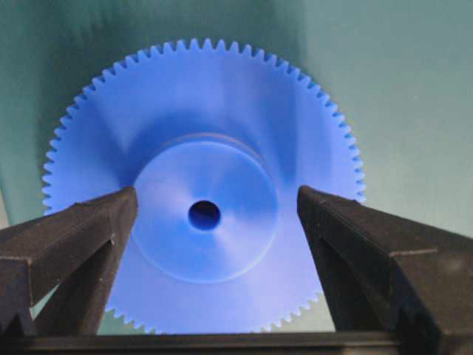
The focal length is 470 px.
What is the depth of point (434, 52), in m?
0.184
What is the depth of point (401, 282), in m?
0.088
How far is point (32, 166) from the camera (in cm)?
19.5
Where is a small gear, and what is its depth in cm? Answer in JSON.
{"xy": [203, 214], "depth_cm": 17.9}
